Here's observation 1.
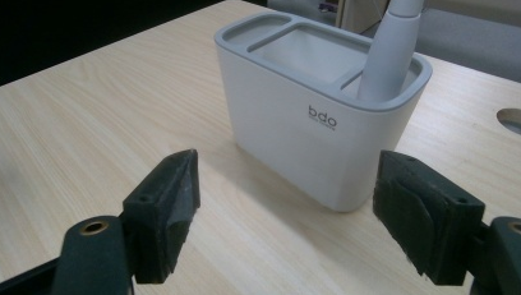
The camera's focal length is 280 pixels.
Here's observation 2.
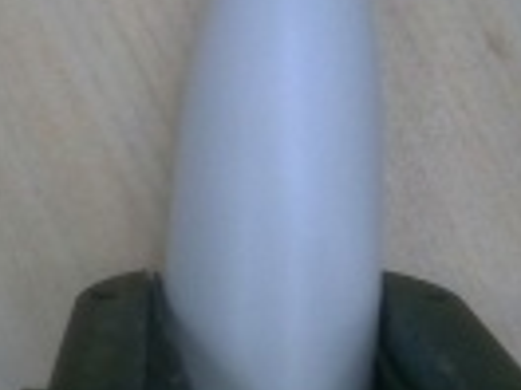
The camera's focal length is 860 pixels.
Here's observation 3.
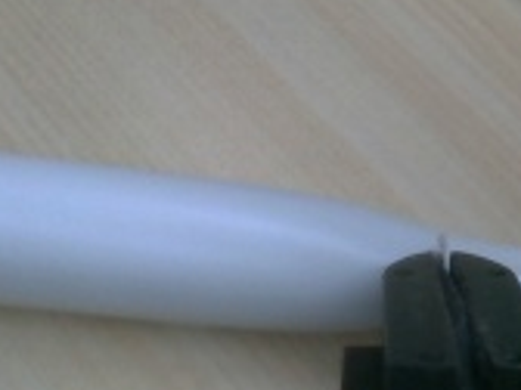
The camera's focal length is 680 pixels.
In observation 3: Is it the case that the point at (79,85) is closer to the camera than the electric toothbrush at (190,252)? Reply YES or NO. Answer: NO
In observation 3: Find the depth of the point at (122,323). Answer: ~12.5cm
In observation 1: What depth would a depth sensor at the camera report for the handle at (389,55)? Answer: ~14.5cm
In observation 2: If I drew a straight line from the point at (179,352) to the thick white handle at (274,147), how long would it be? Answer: ~2.3cm
